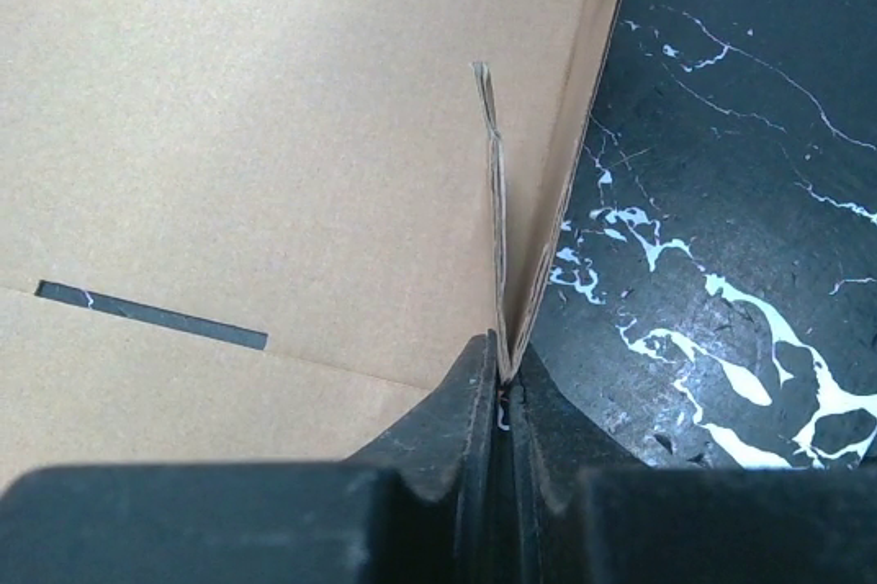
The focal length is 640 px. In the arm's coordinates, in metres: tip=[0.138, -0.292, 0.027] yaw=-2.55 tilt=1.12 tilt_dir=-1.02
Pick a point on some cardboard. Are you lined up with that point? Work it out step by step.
Cardboard: at (246, 139)
Spot straight below the gripper: (500, 363)
Gap right in the picture: about -0.068 m
Gap up in the picture: about 0.057 m
Picture right, in the arm's axes = (cos(yaw), sin(yaw)) = (cos(-2.55), sin(-2.55)) = (-0.830, -0.558)
Picture up, in the arm's axes = (-sin(yaw), cos(yaw)) = (0.558, -0.830)
Move = gap right * picture right + gap up * picture up = -0.068 * (-0.830, -0.558) + 0.057 * (0.558, -0.830) = (0.088, -0.009) m
Goal = tip + move = (0.138, -0.292) + (0.088, -0.009) = (0.226, -0.301) m
Length of the move = sqrt(0.088^2 + (-0.009)^2) = 0.088 m
Lined up (within 0.02 m)? 0.088 >= 0.02, so no
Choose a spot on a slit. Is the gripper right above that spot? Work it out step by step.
Slit: at (56, 292)
Spot straight below the gripper: (500, 363)
Gap right in the picture: about -0.110 m
Gap up in the picture: about 0.015 m
Picture right, in the arm's axes = (cos(yaw), sin(yaw)) = (cos(-2.55), sin(-2.55)) = (-0.830, -0.558)
Picture up, in the arm's axes = (-sin(yaw), cos(yaw)) = (0.558, -0.830)
Move = gap right * picture right + gap up * picture up = -0.110 * (-0.830, -0.558) + 0.015 * (0.558, -0.830) = (0.100, 0.049) m
Goal = tip + move = (0.138, -0.292) + (0.100, 0.049) = (0.238, -0.243) m
Length of the move = sqrt(0.100^2 + 0.049^2) = 0.111 m
Lined up (within 0.02 m)? 0.111 >= 0.02, so no
